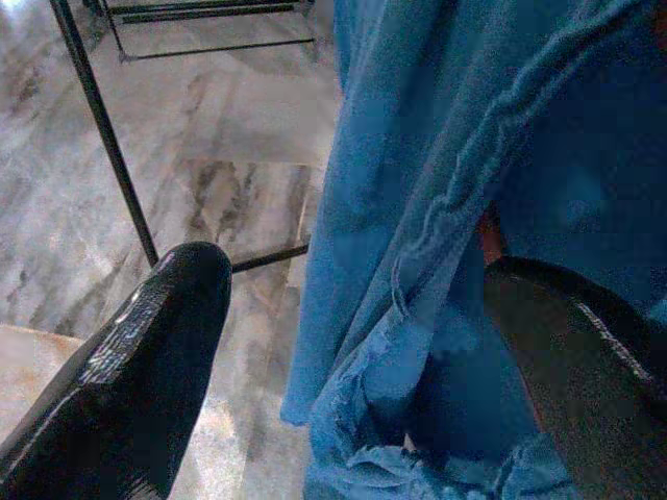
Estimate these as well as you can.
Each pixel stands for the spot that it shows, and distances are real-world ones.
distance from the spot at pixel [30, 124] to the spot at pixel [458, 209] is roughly 1062 mm
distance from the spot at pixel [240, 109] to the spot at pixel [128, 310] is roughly 971 mm
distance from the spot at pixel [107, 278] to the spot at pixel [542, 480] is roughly 801 mm
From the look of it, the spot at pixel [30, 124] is 881 mm from the camera.
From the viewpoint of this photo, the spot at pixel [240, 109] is 964 mm away.
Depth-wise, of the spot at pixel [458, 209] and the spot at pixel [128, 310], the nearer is the spot at pixel [128, 310].
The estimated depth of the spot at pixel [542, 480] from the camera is 90 mm.
